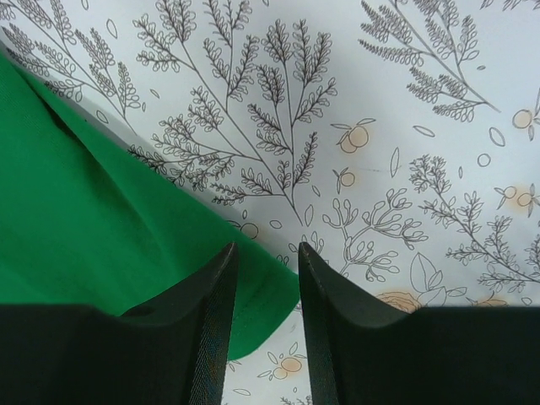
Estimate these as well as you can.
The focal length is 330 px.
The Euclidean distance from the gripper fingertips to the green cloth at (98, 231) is 8.0 cm.
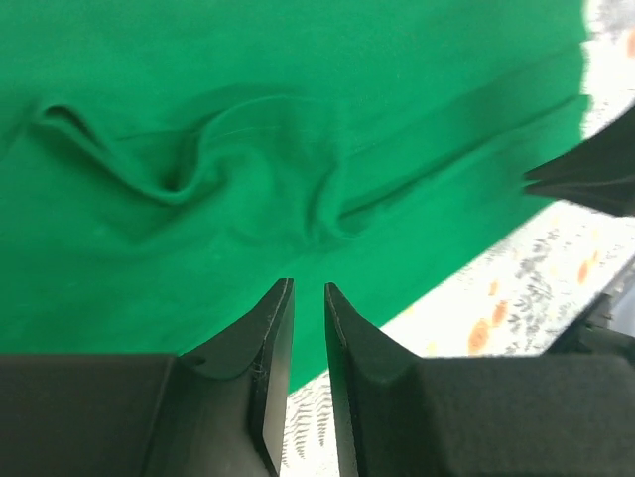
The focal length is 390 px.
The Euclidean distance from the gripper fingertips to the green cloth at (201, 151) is 9.0 cm.
